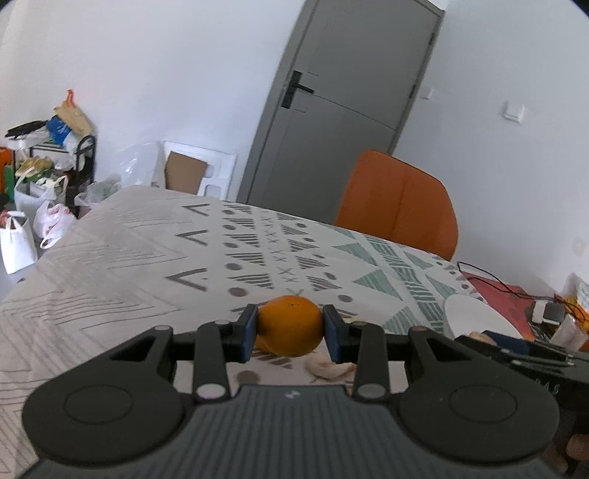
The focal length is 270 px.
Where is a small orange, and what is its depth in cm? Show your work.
Location: (289, 321)
Endpoints: (288, 356), (292, 295)
Size in the image = √((292 − 288)² + (356 − 295)²) = 61 px
True size ≈ 3.1 cm
Distance = focal length × true size ÷ size in the image = 270 × 3.1 ÷ 61 = 13.7 cm
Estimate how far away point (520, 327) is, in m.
0.451
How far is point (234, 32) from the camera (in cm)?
117.4
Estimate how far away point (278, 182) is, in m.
1.702
